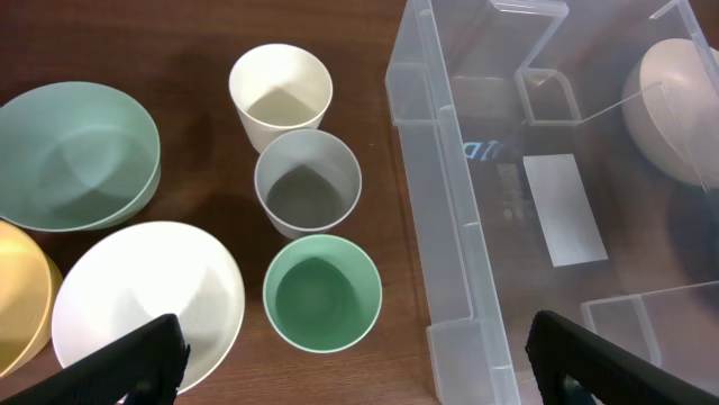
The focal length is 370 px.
how far left-right is the white bowl located at <158, 270> relative to the hand
Answer in a sentence. Seen from the wrist camera, the white bowl located at <158, 270> is offset from the fingertips by 161 mm to the left.
Check: the green cup located at <322, 285> lies to the left of the end effector? True or false? true
Determine whether the yellow bowl located at <30, 279> is within 700 mm of the end-effector fingertips. True or false? true
Determine how far the end effector tips are from the green bowl located at <79, 129>. Answer in a sentence. Distance from the claw tips to the green bowl located at <79, 129> is estimated at 337 mm.
In the approach direction, what's the distance between the fingertips and the white bowl located at <158, 270>? Answer in a sentence. In the pointing direction, the distance still to close between the jaws and the white bowl located at <158, 270> is 165 mm.
